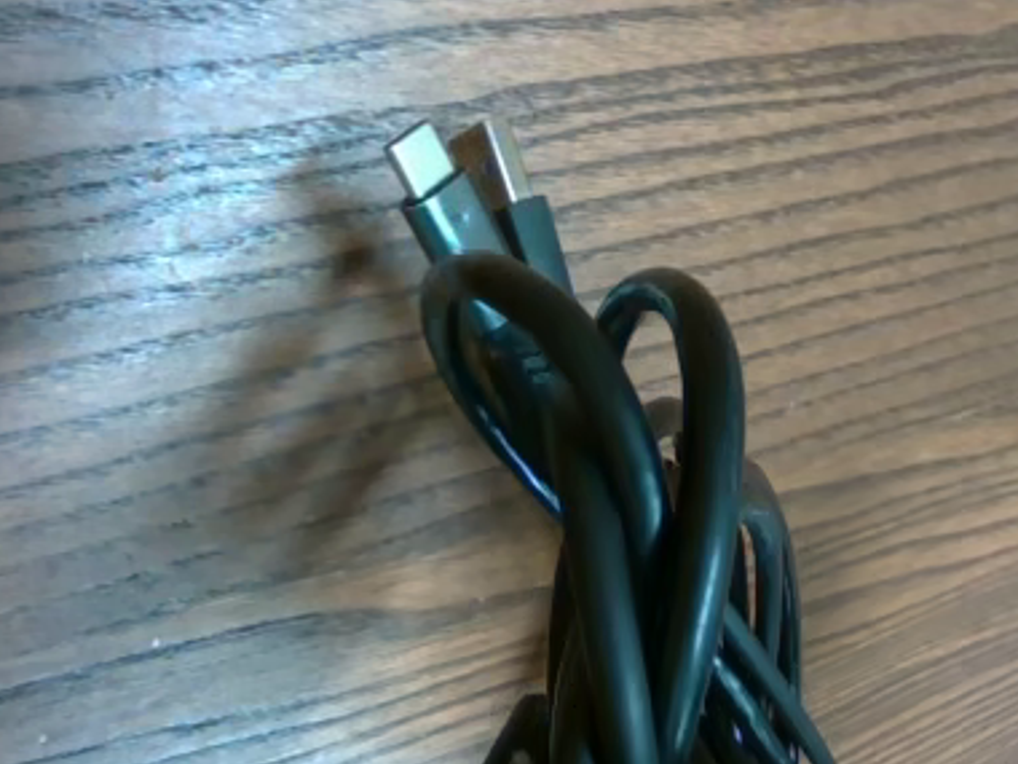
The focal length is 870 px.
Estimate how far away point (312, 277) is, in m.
0.136
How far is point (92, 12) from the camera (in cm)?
11.3
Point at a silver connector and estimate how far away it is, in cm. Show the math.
Pixel: (486, 146)
Edge pixels: (474, 128), (511, 202)
Apparent size = √((511 - 474)² + (202 - 128)²) = 83 px
Actual size ≈ 1.4 cm
Depth = focal length · actual size / apparent size = 870 · 1.4 / 83 = 14.7 cm
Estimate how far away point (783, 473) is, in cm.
20.4
